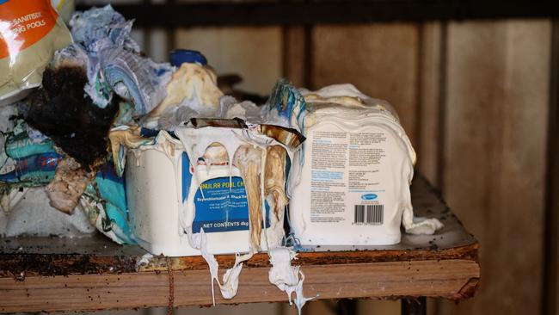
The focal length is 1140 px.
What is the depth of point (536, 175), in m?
2.25
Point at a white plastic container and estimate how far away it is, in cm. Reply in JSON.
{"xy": [353, 172], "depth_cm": 139.5}
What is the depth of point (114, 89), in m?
1.43
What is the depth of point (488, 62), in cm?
219.6
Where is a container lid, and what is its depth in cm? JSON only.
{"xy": [187, 57], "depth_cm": 151.3}
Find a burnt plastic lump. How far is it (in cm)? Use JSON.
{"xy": [71, 115], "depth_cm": 143.4}
